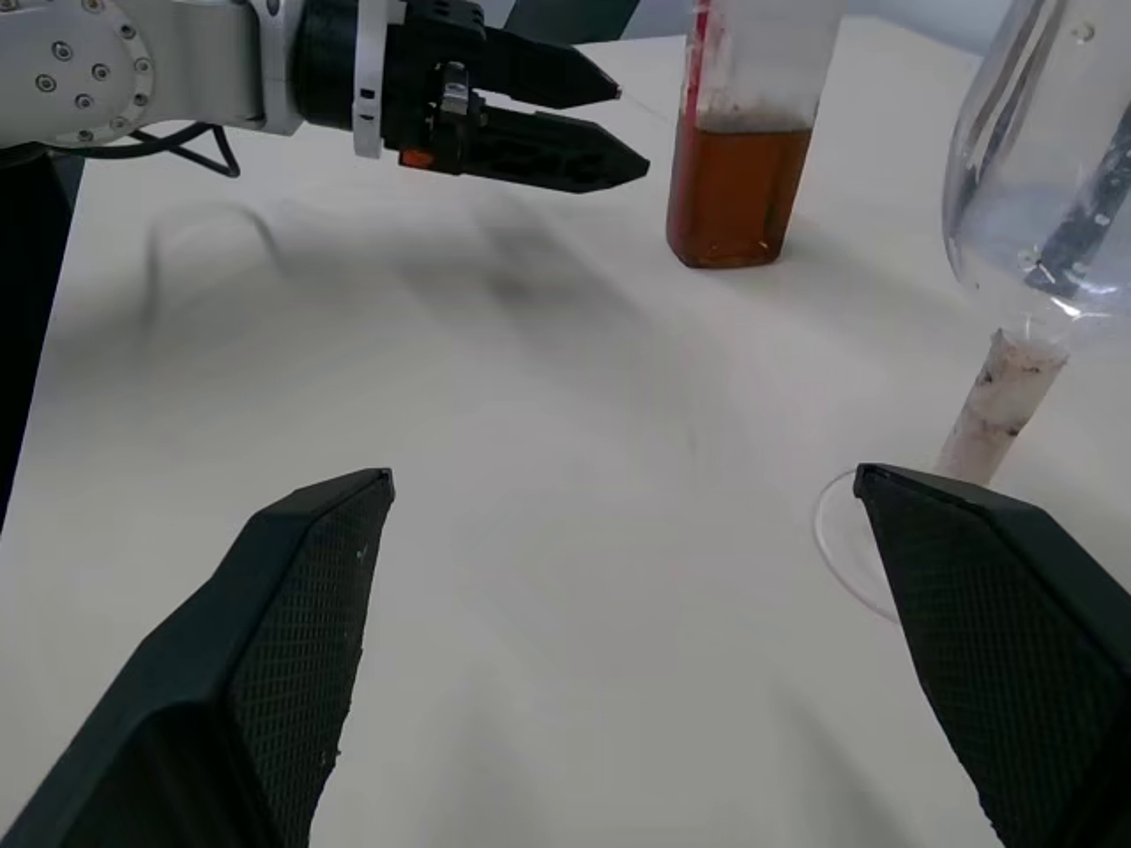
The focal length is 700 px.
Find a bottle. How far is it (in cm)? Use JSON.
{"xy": [760, 53], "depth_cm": 29.1}
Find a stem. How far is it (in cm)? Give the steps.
Pixel: (1022, 370)
Edge pixels: (968, 397), (1028, 423)
Size in pixels = √((1028 − 968)² + (423 − 397)²) = 65 px
Real size ≈ 1.6 cm
Depth = focal length × real size ÷ size in pixels = 700 × 1.6 ÷ 65 = 17.2 cm
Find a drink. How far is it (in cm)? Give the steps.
Pixel: (736, 181)
Edge pixels: (728, 267), (745, 132)
Size in pixels = √((745 − 728)² + (267 − 132)²) = 136 px
Real size ≈ 6.4 cm
Depth = focal length × real size ÷ size in pixels = 700 × 6.4 ÷ 136 = 32.9 cm
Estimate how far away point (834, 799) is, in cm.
16.0
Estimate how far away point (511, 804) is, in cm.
15.8
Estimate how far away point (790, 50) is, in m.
0.294
